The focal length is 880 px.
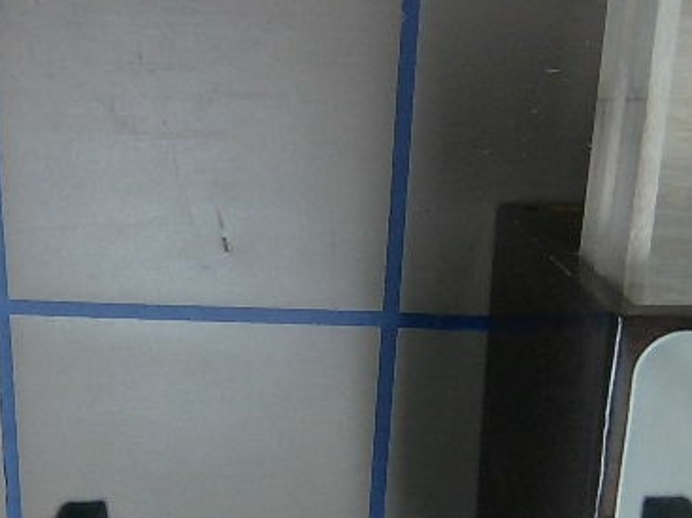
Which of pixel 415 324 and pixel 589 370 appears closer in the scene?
pixel 589 370

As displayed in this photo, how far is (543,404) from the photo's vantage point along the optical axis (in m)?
0.41

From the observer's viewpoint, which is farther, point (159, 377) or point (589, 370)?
point (159, 377)

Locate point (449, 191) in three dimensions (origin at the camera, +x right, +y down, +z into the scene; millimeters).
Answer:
(60, -39, 520)

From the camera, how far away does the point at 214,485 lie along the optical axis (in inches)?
22.14

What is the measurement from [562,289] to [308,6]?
8.65 inches

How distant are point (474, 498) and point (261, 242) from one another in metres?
0.22

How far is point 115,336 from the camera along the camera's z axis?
53.6 centimetres

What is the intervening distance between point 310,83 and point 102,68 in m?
0.12

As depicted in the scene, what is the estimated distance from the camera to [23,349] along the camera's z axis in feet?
1.76

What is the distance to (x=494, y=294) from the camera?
0.53m

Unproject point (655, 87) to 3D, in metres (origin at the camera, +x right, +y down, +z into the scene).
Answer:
(0.118, -0.065, 0.344)

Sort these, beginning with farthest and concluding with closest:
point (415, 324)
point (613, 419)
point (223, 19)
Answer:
point (415, 324) → point (223, 19) → point (613, 419)

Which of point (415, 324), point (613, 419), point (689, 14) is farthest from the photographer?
point (415, 324)

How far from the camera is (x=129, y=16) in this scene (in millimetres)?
491

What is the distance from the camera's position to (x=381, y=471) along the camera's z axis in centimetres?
56.3

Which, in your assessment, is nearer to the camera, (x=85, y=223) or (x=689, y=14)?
(x=689, y=14)

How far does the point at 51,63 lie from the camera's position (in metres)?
0.50

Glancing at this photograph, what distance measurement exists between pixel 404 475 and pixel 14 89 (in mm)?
333

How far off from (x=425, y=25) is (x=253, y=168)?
0.12 m

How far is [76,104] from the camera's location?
1.645ft

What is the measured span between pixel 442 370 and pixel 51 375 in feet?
0.80

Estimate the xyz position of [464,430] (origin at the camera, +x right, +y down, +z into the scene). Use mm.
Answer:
(75, 109, 557)
